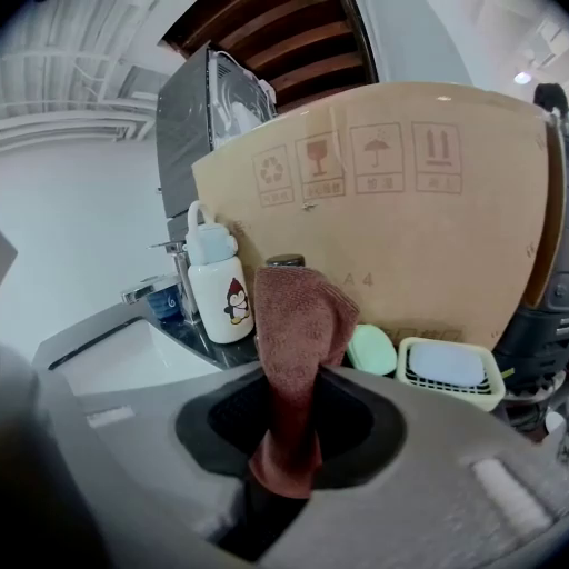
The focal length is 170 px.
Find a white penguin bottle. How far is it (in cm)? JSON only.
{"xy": [216, 291], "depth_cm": 22.2}
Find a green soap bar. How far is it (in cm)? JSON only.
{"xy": [372, 348], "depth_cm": 18.0}
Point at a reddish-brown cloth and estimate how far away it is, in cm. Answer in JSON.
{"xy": [296, 333], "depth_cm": 8.7}
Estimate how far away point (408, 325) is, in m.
0.20
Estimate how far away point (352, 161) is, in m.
0.14
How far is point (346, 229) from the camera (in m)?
0.18
